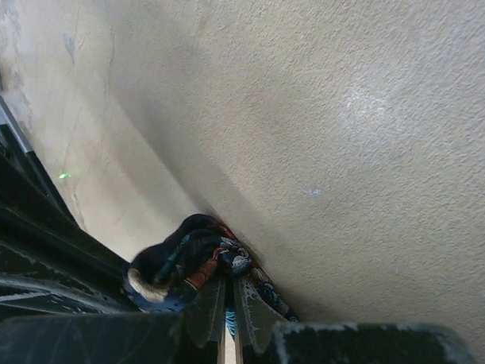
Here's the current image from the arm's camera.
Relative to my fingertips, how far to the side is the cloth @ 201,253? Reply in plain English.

For the cloth @ 201,253: 1.2 cm to the left.

